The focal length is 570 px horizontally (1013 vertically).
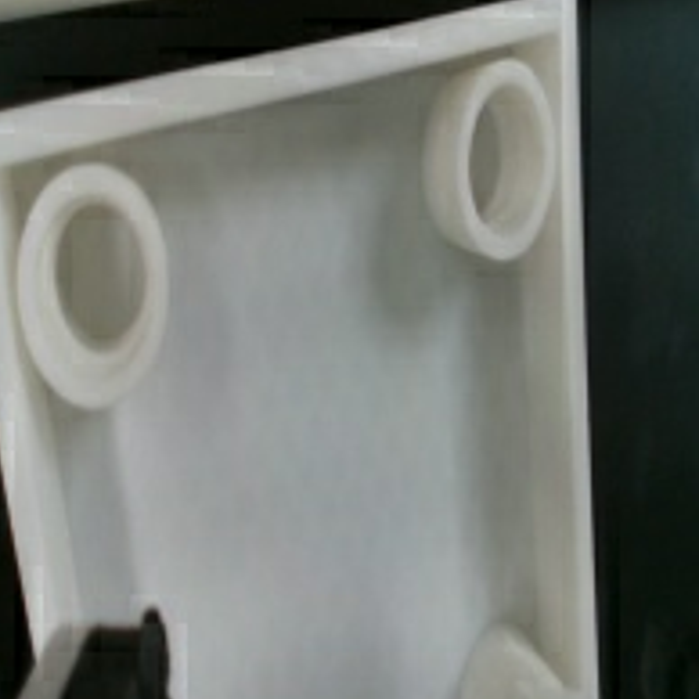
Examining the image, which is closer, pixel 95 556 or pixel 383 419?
pixel 95 556

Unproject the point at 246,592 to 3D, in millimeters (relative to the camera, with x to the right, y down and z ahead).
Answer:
(-33, 44, 184)

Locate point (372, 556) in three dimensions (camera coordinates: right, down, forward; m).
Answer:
(0.008, 0.040, 0.196)

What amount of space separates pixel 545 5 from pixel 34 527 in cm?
15.9

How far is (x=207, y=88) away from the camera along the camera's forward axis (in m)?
0.143

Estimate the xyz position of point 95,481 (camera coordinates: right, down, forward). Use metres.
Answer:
(-0.073, 0.021, 0.168)

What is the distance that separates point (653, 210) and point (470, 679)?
126mm

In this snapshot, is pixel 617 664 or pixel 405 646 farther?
pixel 617 664

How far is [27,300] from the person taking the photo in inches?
5.36

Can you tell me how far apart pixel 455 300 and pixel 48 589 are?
13.0cm

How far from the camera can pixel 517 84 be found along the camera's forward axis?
16.7 centimetres

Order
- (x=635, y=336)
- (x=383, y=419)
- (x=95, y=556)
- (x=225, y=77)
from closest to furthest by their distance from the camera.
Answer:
(x=225, y=77) < (x=95, y=556) < (x=383, y=419) < (x=635, y=336)

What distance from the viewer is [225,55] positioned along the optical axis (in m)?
0.170

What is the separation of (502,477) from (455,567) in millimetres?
26

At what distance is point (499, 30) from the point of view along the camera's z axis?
0.540ft

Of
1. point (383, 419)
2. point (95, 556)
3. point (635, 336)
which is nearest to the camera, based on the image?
point (95, 556)

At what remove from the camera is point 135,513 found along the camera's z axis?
0.172m

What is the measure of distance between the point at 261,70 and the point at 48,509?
84 millimetres

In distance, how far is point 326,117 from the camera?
6.96 inches

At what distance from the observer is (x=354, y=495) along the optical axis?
7.55 inches

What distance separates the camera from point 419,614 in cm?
20.4

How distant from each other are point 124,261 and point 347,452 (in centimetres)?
7.6

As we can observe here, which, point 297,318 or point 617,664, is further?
point 617,664
